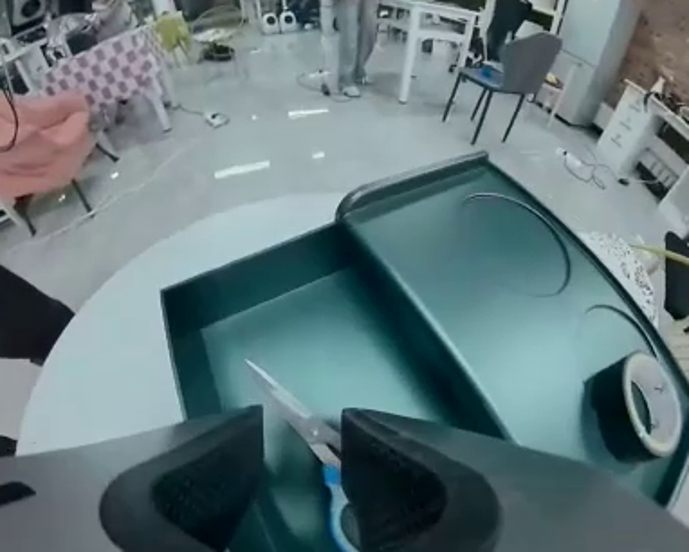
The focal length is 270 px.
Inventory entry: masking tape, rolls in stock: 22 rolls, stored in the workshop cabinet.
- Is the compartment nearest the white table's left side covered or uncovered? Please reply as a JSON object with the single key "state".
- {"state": "uncovered"}
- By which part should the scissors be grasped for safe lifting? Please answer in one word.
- Handle
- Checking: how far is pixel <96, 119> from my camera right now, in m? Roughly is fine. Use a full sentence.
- The distance between the lens and pixel <96, 119> is 1.6 meters.
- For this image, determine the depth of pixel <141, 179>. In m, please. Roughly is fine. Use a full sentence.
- Along the camera's viewing axis, pixel <141, 179> is 1.3 meters out.
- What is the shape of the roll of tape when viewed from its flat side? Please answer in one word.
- Round
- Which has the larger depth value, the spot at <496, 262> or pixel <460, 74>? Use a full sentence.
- Between the spot at <496, 262> and pixel <460, 74>, the object deeper in the scene is pixel <460, 74>.
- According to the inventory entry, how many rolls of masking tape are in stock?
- There are 22 rolls of masking tape in stock.
